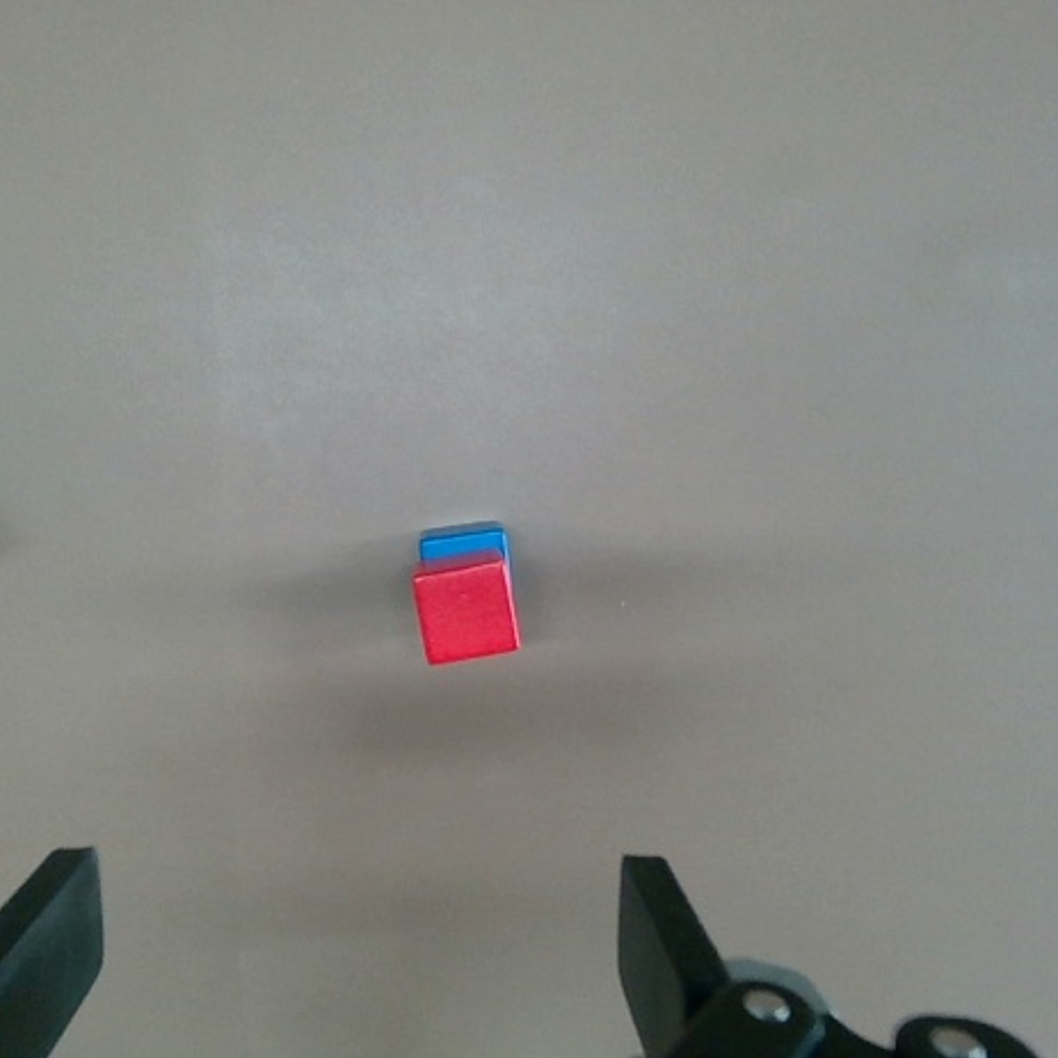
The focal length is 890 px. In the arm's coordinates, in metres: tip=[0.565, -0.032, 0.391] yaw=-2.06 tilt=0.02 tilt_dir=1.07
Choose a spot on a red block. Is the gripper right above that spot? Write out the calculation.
Red block: at (462, 592)
Where the gripper would land: (413, 600)
Error right in the picture: about 0.026 m
Error up in the picture: about 0.004 m
Picture right, in the arm's axes = (cos(yaw), sin(yaw)) = (cos(-2.06), sin(-2.06)) = (-0.470, -0.883)
Picture up, in the arm's axes = (-sin(yaw), cos(yaw)) = (0.883, -0.470)
Move = error right * picture right + error up * picture up = 0.026 * (-0.470, -0.883) + 0.004 * (0.883, -0.470) = (-0.009, -0.025) m
New position = tip + move = (0.565, -0.032) + (-0.009, -0.025) = (0.556, -0.057) m
Length of the move = sqrt((-0.009)^2 + (-0.025)^2) = 0.027 m
Lined up (within 0.02 m)? 0.027 >= 0.02, so no
